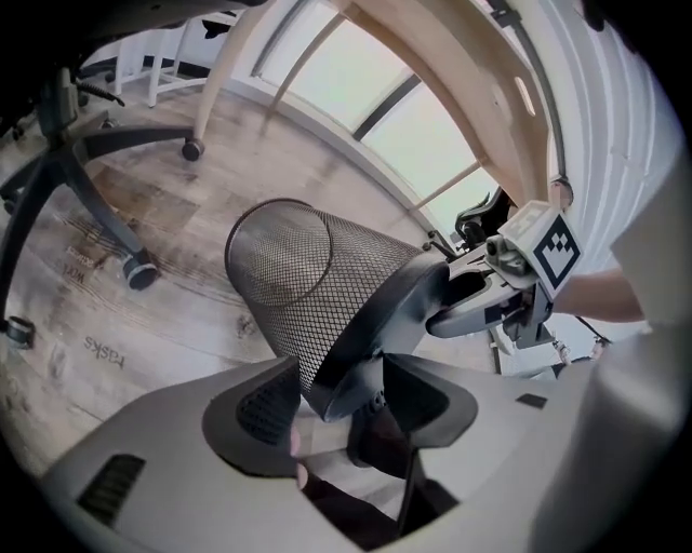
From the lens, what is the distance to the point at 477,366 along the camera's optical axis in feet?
3.84

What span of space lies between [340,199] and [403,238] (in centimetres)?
50.5

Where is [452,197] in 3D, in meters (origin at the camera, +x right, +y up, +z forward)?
(1.171, 0.868, 1.447)

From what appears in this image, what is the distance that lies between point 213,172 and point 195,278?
1.106 ft

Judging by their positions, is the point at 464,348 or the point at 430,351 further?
the point at 464,348

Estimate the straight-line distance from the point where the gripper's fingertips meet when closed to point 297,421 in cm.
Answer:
32.9

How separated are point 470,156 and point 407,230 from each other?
3.362 ft

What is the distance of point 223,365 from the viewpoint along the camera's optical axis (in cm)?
24.6

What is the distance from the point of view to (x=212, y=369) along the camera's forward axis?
0.23 meters

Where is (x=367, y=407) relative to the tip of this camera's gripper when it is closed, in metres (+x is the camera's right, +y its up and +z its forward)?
(0.050, -0.262, 0.221)

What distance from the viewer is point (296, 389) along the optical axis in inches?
3.26

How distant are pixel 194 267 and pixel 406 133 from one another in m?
1.60

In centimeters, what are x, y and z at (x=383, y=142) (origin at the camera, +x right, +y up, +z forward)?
(33.5, 113.6, 110.4)

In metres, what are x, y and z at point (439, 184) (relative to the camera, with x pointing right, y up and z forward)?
(0.957, 0.934, 1.347)

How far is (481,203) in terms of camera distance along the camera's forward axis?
37.57 inches

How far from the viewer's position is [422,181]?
4.488 feet

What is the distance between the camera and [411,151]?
1140 mm

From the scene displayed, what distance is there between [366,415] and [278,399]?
1.295ft

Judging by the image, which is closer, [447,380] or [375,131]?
[447,380]

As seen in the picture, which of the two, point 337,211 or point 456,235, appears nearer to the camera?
point 337,211

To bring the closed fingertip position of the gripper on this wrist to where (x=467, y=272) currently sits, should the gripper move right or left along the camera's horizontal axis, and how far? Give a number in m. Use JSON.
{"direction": "right", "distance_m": 0.162}

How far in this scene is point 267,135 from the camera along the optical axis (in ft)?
1.85

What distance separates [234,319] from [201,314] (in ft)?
0.21

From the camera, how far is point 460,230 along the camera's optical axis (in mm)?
1113

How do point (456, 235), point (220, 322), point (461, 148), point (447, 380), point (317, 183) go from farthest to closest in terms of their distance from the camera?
point (456, 235), point (461, 148), point (317, 183), point (220, 322), point (447, 380)

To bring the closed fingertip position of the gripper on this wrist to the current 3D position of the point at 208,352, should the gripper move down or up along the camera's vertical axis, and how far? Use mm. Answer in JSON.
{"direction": "down", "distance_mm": 87}

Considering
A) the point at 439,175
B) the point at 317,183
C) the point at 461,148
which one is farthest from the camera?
the point at 439,175
